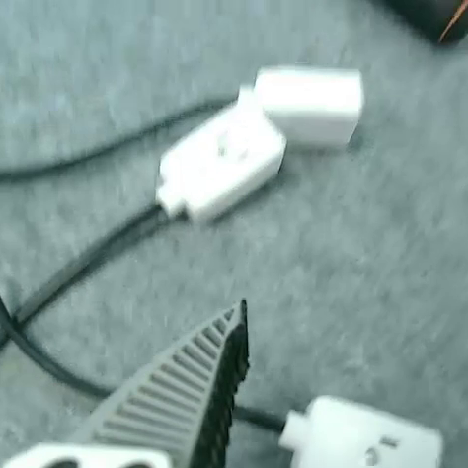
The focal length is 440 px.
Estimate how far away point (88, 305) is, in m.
0.174
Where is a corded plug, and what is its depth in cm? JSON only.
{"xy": [342, 436], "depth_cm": 15.7}
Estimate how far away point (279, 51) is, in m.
0.243
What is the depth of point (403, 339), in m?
0.197
